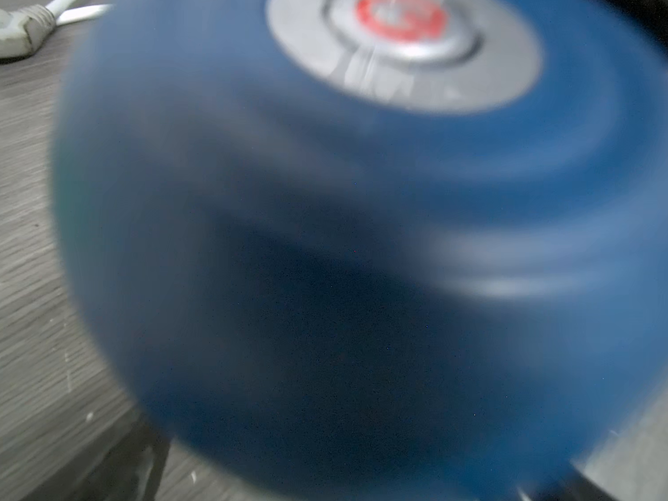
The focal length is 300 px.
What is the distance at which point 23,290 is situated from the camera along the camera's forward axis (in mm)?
115

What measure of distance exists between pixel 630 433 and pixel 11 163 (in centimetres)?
30.9

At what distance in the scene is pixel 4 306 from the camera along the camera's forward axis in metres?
0.11

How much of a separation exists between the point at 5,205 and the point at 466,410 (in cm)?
21.5

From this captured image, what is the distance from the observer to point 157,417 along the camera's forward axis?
3.56 inches

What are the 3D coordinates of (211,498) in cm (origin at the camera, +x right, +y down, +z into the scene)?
(-4.1, 7.6, 9.8)

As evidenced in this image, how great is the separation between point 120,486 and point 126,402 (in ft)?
0.12

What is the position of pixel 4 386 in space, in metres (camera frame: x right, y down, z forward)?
(-0.119, 0.046, 0.100)

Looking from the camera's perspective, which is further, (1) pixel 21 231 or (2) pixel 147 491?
(1) pixel 21 231

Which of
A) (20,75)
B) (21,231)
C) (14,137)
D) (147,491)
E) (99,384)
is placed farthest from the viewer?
(20,75)

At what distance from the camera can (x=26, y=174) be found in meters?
0.14

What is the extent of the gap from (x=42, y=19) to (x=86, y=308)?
8.34 inches

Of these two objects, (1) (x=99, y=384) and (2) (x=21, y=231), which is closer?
(1) (x=99, y=384)

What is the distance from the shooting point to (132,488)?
79 mm

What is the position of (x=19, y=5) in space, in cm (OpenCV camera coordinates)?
(-24.4, -17.7, 20.4)

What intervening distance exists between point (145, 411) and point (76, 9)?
11.33 inches

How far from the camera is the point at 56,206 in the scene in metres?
0.14

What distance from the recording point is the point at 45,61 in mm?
181

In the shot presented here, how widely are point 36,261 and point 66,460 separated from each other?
0.08 metres

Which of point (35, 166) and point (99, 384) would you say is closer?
point (99, 384)

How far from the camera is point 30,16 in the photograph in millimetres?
178

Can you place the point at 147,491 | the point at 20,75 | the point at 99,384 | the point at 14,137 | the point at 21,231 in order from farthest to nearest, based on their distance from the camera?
the point at 20,75 > the point at 14,137 > the point at 21,231 > the point at 99,384 > the point at 147,491

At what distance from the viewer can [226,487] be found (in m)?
0.10
